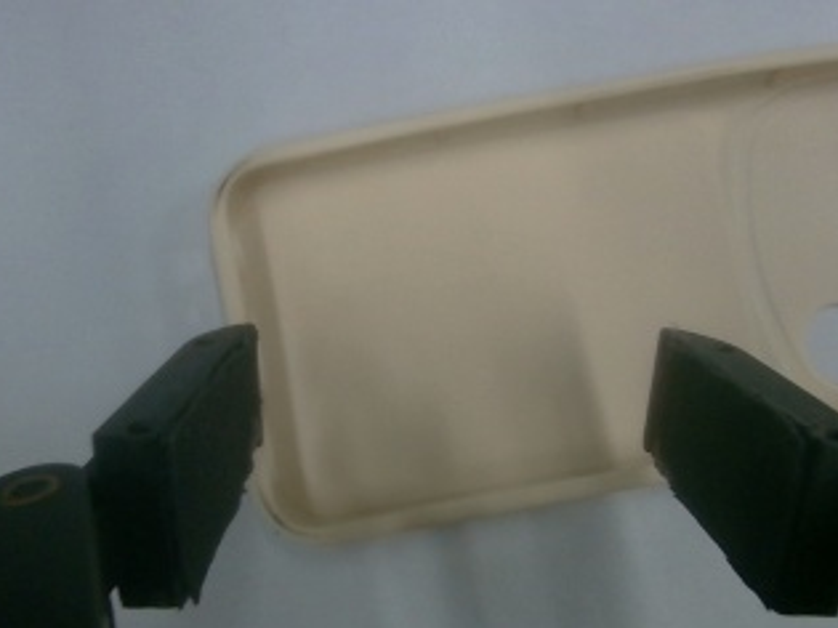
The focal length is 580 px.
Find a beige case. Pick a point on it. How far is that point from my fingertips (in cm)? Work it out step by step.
Where the fingertips would meet: pixel (446, 353), depth ≈ 11.2 cm
Beige case: pixel (581, 280), depth ≈ 12.6 cm
Forward = object depth − fingertip depth = 12.6 − 11.2 = 1.4 cm
Right of the fingertips ≈ 3.1 cm
Down from the fingertips ≈ -1.5 cm
Total distance = √(forward² + right² + down²) = √(1.4² + 3.1² + (-1.5)²) = 3.7 cm
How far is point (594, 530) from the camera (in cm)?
12.3
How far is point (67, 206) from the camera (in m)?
0.129
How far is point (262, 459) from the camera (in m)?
0.124
